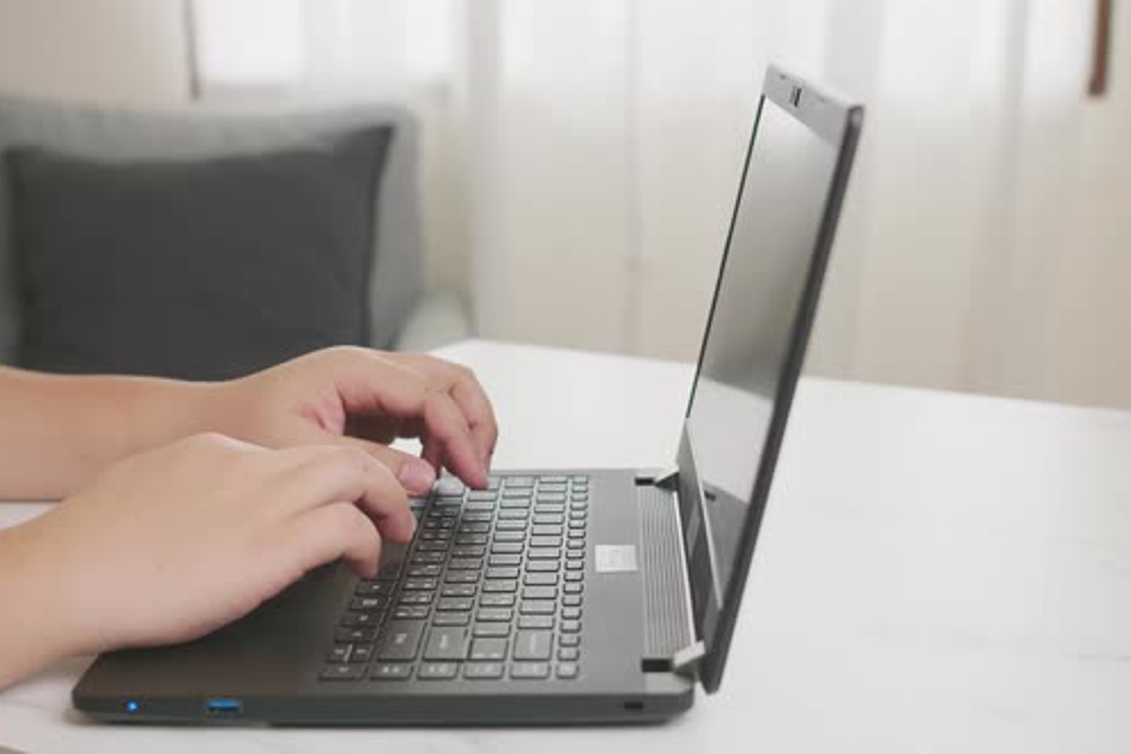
1. For this photo, is the dark laptop lid at [757, 341] or the sofa cushion at [166, 141] closer to the camera?
the dark laptop lid
2. How far away does the laptop keyboard at [475, 589] sit from the point where this was shot?
~891 mm
